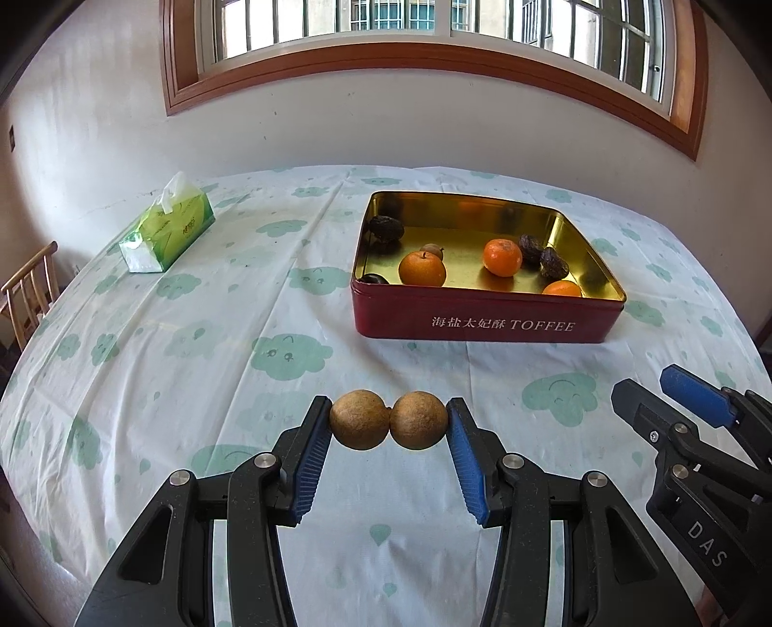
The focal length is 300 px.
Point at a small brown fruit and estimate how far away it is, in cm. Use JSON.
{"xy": [419, 414], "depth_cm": 10.3}
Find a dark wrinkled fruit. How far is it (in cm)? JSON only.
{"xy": [553, 266], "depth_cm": 27.0}
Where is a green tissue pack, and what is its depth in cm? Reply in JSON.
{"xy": [170, 225], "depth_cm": 30.3}
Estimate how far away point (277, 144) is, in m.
0.620
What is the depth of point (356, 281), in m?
0.201
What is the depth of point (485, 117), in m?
0.525
